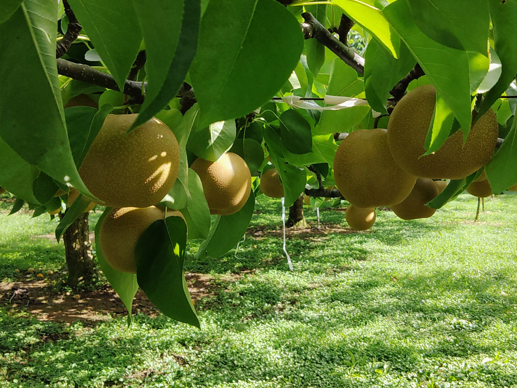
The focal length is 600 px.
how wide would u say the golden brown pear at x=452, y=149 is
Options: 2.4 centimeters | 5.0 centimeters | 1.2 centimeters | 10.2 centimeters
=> 10.2 centimeters
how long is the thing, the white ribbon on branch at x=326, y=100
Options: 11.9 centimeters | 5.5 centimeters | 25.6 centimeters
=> 11.9 centimeters
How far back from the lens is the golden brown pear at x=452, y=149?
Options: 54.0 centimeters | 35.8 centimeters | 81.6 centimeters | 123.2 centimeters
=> 54.0 centimeters
